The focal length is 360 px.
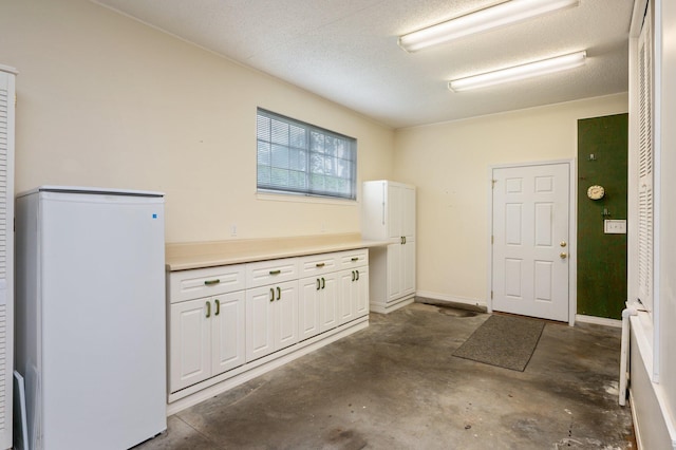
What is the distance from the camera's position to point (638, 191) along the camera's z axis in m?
2.56

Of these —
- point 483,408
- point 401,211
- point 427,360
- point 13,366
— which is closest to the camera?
point 13,366

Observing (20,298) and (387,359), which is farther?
(387,359)

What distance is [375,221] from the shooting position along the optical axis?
17.0 feet

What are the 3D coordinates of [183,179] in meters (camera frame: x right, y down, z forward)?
(-1.32, -0.39, 3.04)

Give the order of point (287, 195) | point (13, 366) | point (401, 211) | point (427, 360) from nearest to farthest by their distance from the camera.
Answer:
point (13, 366) → point (427, 360) → point (287, 195) → point (401, 211)

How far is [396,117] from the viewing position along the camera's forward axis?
539cm

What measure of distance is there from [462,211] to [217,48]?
3983mm

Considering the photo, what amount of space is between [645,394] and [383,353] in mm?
2102

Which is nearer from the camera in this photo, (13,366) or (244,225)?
(13,366)

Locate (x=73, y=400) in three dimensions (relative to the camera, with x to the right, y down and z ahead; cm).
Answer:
(-140, 93, 188)

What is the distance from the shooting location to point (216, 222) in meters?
3.28

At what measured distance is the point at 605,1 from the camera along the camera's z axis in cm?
249

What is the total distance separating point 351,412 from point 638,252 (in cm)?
238

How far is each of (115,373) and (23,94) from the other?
180 centimetres

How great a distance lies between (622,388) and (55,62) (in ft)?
14.9

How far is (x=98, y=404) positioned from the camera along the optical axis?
197 centimetres

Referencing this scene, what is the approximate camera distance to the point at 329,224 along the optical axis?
4715mm

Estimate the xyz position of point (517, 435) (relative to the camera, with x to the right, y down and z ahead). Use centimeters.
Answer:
(113, 133, 224)

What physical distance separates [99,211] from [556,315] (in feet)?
16.9

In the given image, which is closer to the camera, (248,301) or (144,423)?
(144,423)

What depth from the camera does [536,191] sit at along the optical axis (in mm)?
4812

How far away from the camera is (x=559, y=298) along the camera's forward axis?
466cm
